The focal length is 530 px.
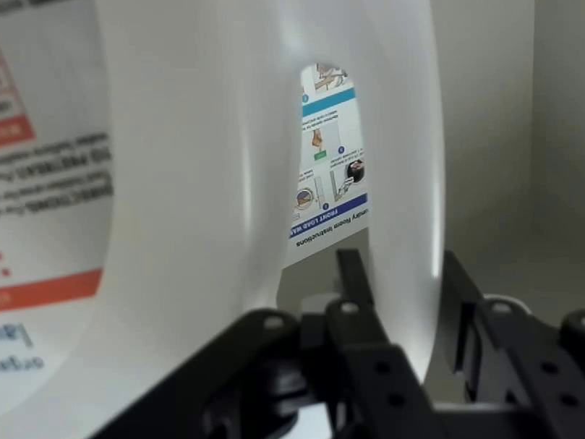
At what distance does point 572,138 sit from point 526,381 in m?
1.430

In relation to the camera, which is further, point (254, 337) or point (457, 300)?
point (457, 300)

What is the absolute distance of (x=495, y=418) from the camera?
0.303 ft

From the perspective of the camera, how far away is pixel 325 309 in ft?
0.422

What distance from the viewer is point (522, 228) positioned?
1.544 metres

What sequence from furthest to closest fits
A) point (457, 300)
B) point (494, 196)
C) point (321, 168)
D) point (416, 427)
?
point (494, 196)
point (321, 168)
point (457, 300)
point (416, 427)

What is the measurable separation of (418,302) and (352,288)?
2.8 centimetres

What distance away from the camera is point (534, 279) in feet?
4.906

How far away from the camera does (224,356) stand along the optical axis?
0.107 m

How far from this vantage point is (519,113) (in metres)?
1.360

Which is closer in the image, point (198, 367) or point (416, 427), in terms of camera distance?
point (416, 427)

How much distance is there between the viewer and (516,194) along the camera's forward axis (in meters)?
1.473

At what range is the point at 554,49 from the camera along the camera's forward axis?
4.144 ft

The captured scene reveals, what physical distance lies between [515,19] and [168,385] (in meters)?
1.353

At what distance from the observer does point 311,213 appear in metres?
1.132

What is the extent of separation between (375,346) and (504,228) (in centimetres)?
151.4

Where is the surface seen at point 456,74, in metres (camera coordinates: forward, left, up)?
(1.207, -0.373, 0.330)

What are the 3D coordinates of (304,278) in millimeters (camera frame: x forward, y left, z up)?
(1187, -26, -133)

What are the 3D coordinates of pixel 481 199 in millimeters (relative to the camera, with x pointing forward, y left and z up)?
(1408, -503, 54)

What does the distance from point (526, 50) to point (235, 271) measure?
4.426 ft

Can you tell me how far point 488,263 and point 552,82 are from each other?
0.553 metres

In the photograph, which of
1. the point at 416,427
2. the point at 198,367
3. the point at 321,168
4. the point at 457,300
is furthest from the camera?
the point at 321,168

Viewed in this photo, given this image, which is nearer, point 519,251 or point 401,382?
point 401,382
